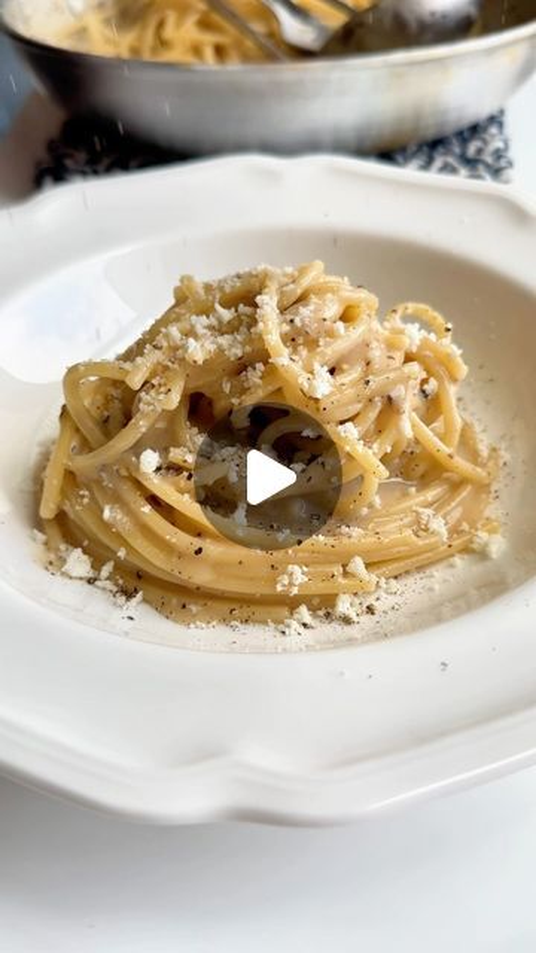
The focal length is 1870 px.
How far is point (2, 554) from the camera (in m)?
0.558
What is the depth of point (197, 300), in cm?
59.2
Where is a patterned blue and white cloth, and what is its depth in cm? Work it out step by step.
Pixel: (134, 154)
Edge pixels: (49, 154), (509, 154)
Apparent size = 509 - 49 = 460 px
True size ≈ 20.0 cm
Depth = focal length × true size / apparent size = 1870 × 20.0 / 460 = 81.3 cm
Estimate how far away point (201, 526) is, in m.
0.571
